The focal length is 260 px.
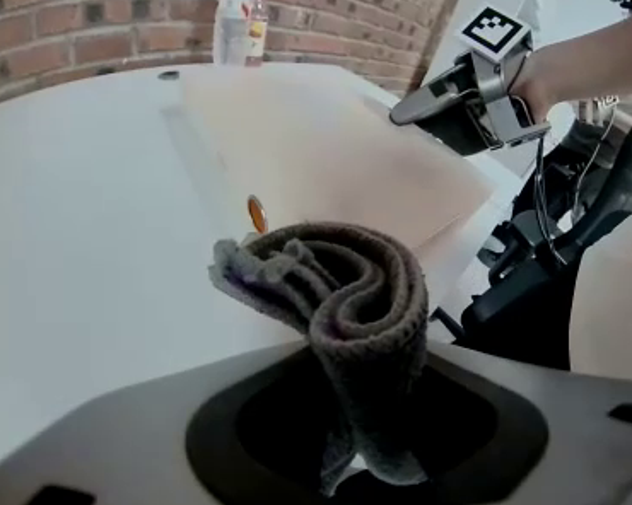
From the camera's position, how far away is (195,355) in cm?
15.5

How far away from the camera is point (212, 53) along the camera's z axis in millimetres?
458

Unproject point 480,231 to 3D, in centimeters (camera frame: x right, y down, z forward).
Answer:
(20.3, -2.2, 27.9)

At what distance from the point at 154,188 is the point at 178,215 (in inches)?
1.83

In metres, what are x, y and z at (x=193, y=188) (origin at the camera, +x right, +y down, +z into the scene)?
(-0.119, -0.058, 0.238)

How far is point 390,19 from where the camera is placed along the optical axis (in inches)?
25.18

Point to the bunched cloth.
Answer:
[351,289]

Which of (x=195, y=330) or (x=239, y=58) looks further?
(x=239, y=58)

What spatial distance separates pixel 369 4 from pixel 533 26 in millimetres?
1084

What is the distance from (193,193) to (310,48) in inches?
24.45

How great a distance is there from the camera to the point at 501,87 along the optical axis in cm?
18.9

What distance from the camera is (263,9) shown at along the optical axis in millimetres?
397

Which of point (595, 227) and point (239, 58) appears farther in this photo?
point (595, 227)

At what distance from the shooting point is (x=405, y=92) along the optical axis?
1.025 m

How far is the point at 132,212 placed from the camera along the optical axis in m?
0.208

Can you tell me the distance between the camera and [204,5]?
0.365 m

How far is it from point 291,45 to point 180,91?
1.224 feet
